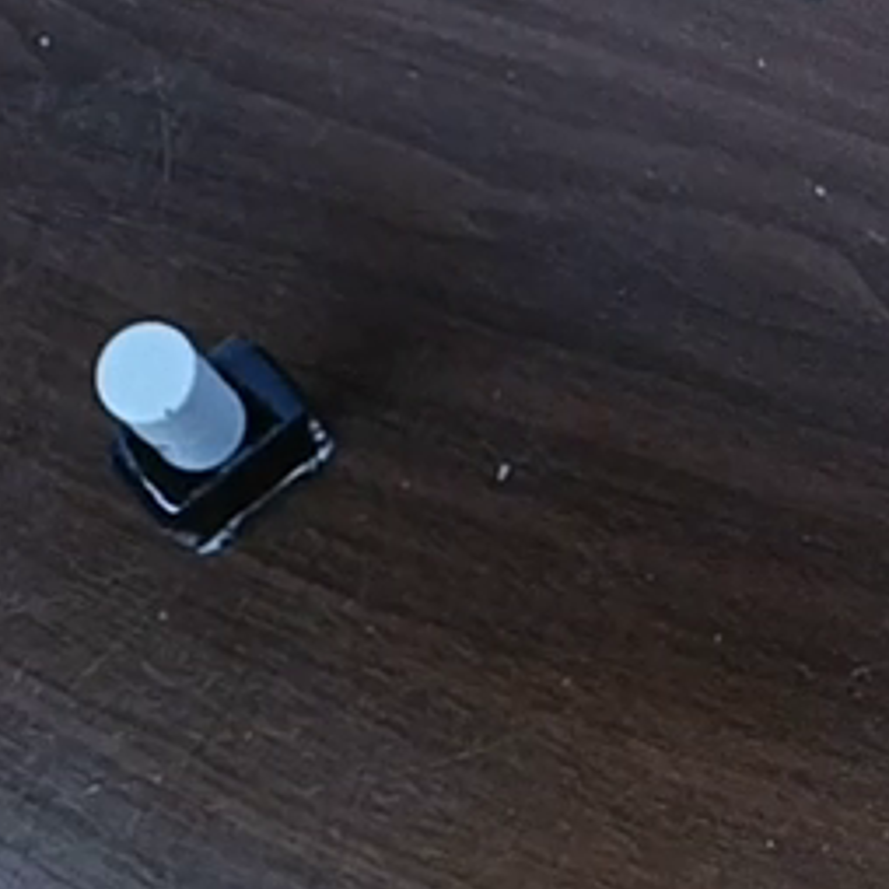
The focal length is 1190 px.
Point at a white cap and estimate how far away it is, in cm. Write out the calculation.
Pixel: (162, 386)
Opposite edges: (136, 432), (208, 360)
Size in pixels = √((208 − 136)² + (432 − 360)²) = 102 px
True size ≈ 1.5 cm
Depth = focal length × true size ÷ size in pixels = 1190 × 1.5 ÷ 102 = 17.5 cm
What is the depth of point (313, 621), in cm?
22.5
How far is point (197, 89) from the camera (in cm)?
26.1
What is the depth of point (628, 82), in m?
0.249
